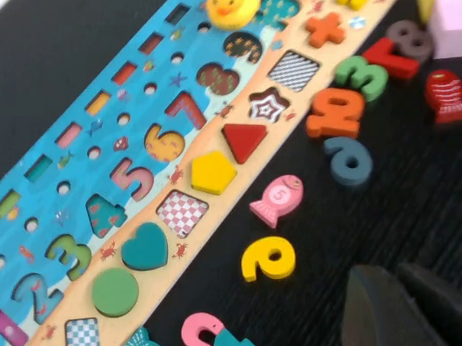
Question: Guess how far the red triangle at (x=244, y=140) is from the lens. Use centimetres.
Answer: 42.2cm

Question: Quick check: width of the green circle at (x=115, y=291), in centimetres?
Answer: 3.6cm

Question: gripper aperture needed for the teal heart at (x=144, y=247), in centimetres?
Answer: 3.5cm

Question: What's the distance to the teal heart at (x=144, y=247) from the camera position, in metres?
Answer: 0.399m

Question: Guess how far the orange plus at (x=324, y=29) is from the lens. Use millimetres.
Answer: 457mm

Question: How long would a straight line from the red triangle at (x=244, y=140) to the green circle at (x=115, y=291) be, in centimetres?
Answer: 15.4cm

